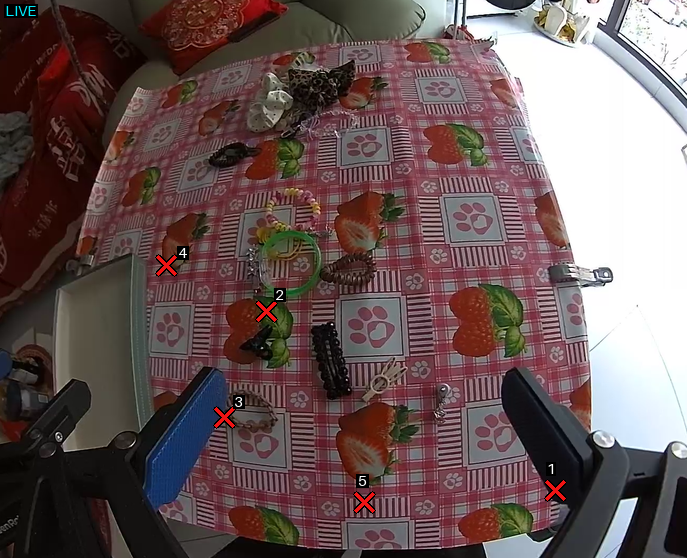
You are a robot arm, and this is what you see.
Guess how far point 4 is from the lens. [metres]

0.413 meters

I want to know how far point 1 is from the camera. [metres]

0.062 meters

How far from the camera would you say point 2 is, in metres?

0.366 meters

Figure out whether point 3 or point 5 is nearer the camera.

point 5

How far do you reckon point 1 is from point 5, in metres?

0.282 meters

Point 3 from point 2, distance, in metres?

0.135 meters

